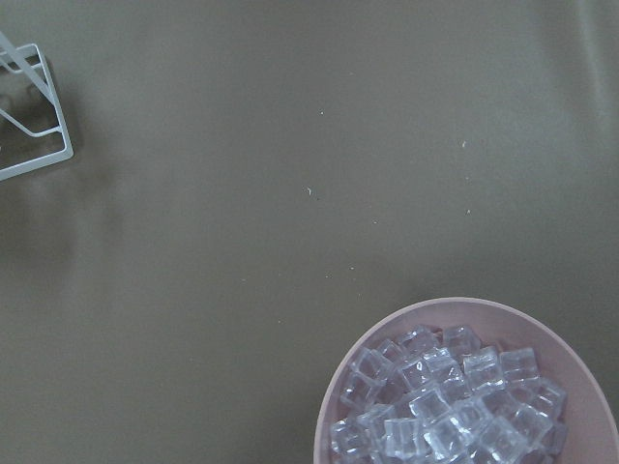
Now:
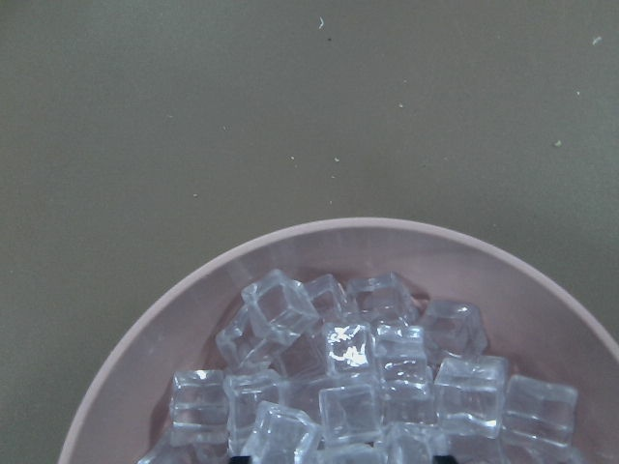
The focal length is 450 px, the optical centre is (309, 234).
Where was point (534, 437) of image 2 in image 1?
[522, 380]
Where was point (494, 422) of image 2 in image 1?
[501, 381]
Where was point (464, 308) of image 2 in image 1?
[462, 328]
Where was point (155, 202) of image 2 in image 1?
[255, 336]
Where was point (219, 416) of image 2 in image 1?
[364, 438]
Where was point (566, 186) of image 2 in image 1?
[483, 233]
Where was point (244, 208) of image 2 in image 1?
[309, 318]
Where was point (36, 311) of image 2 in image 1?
[209, 434]
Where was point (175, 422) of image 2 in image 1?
[347, 451]
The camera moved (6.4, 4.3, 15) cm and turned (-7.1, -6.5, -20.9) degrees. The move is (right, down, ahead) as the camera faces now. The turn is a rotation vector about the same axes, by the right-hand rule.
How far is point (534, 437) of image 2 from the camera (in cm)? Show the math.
In image 1: (522, 380)
Lens distortion: small
Without the rotation = (522, 380) rotated by (7.1, 6.5, 20.9) degrees = (518, 403)
Parallax in y = 403 − 437 = -34 px
Pixels from centre = 403 − 234 = 169 px
Depth = (focal length × move down − pixels from centre × move ahead) / parallax = (450 × 4.3 − 169 × 15) / (-34) = (1935 − 2535) / (-34) = -600 / (-34) = 17.6 cm
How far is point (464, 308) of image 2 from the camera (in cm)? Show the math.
In image 1: (462, 328)
Lens distortion: small
Without the rotation = (462, 328) rotated by (7.1, 6.5, 20.9) degrees = (480, 333)
Parallax in y = 333 − 308 = 25 px
Pixels from centre = 333 − 234 = 99 px
Depth = (focal length × move down − pixels from centre × move ahead) / parallax = (450 × 4.3 − 99 × 15) / 25 = (1935 − 1485) / 25 = 450 / 25 = 18.0 cm
